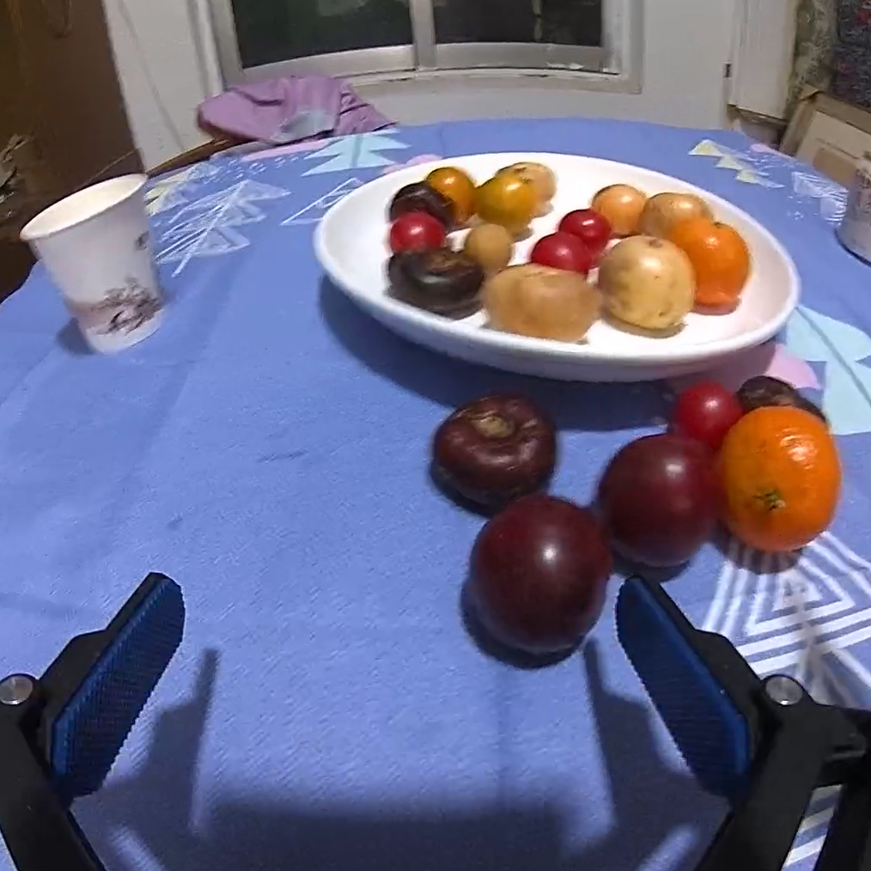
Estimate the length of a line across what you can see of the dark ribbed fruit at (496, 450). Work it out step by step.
Physical span ≈ 4.2 cm
Opposite edges: (435, 480), (552, 424)
Apparent span = √((552 − 435)² + (480 − 424)²) = 130 px
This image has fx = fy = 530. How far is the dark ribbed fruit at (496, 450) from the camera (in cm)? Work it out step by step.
Distance = focal length × physical span / apparent span = 530 × 4.2 / 130 = 17.1 cm
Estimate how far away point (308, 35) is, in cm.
114.1
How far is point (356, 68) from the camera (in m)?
1.20
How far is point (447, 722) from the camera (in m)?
0.12
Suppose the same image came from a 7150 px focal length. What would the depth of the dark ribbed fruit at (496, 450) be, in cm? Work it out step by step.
Distance = focal length × physical span / apparent span = 7150 × 4.2 / 130 = 231.0 cm
